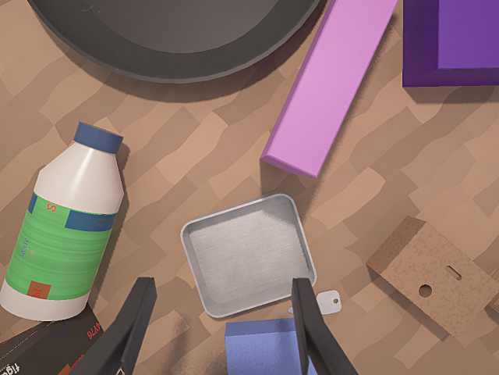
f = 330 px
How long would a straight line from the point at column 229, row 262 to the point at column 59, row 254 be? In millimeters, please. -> 120 mm
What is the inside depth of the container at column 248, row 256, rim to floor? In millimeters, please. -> 23 mm
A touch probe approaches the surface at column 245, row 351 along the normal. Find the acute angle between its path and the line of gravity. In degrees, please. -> 0 degrees
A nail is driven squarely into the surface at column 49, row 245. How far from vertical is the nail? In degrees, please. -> 9 degrees
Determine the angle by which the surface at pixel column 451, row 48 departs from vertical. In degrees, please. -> 90 degrees
